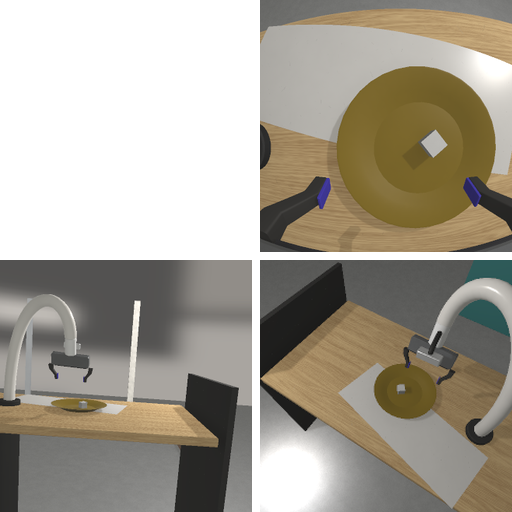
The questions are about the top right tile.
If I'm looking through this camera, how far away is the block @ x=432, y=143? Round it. 22 cm
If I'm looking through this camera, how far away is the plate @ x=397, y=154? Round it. 24 cm
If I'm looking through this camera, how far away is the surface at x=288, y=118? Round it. 25 cm
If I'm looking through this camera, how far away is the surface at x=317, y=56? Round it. 26 cm
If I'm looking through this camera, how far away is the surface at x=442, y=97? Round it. 24 cm
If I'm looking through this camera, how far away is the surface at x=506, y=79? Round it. 25 cm
